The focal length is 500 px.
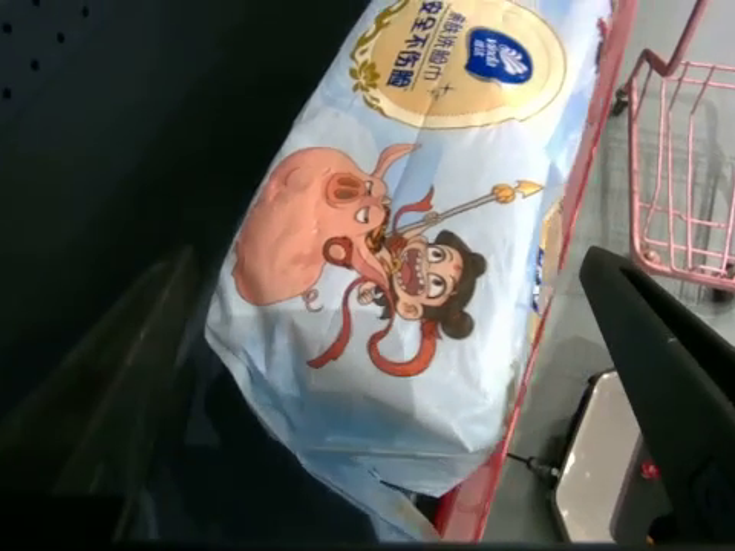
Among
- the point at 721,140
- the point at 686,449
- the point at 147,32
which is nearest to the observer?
the point at 686,449

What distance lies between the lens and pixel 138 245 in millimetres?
268

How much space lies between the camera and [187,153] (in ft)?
0.959

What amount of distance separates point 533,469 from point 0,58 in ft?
3.307

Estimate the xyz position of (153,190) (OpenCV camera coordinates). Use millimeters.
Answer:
(-121, -48, 283)

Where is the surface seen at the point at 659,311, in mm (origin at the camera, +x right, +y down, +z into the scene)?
(57, 7, 101)

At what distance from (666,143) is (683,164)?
69mm

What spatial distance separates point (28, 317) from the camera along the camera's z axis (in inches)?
9.89

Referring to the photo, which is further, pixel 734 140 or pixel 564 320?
pixel 734 140

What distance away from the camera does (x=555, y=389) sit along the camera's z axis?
1.059 m

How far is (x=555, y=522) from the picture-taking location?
2.572 ft

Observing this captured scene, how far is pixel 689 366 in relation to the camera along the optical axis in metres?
0.086

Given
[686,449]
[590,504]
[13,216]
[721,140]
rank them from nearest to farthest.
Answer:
[686,449] → [13,216] → [590,504] → [721,140]

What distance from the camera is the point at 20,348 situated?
0.803 ft

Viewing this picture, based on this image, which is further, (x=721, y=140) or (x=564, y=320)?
(x=721, y=140)

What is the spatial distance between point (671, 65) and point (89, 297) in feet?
4.095

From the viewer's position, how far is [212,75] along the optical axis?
0.318 m

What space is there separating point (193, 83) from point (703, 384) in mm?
315

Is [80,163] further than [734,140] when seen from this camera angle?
No

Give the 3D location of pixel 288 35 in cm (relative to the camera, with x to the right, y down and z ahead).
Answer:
(-5.2, -15.9, 33.4)

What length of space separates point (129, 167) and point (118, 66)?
0.251 ft

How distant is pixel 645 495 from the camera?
787 mm
